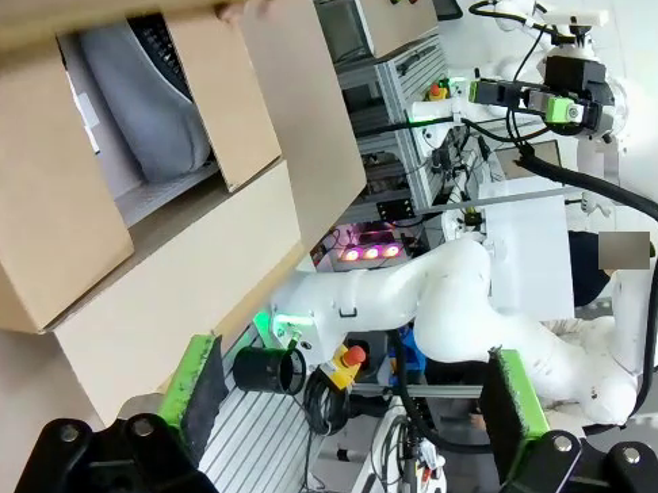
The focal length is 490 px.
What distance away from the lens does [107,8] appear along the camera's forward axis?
1.035 ft

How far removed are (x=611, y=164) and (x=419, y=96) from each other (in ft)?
4.767

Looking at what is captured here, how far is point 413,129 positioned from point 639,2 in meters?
1.943

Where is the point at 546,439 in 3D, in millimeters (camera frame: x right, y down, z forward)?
(47, 42, 94)

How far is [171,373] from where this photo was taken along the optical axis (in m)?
0.393

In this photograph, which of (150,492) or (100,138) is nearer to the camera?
(150,492)

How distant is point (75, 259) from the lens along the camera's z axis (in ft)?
1.041

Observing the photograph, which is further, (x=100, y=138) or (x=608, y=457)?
(x=100, y=138)

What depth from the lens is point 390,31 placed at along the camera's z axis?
1.713 meters

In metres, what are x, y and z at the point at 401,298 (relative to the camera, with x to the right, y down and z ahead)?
(0.125, 0.090, 0.839)

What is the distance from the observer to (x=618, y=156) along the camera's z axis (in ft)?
1.595

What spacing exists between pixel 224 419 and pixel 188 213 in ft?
1.522

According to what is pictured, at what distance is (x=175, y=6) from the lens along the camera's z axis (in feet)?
1.249

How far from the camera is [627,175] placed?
1.599 ft

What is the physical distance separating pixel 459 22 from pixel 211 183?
2801 mm

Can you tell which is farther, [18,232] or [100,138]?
[100,138]

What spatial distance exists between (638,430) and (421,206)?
6.595 ft

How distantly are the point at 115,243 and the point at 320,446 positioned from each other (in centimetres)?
81.9

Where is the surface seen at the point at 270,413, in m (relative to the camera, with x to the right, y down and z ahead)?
(-0.112, 0.318, 0.893)

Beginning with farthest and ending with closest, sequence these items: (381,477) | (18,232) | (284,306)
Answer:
(381,477)
(284,306)
(18,232)

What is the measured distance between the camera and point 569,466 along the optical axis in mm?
86

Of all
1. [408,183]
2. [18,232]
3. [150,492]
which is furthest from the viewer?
[408,183]

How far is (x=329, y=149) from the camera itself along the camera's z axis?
888 mm
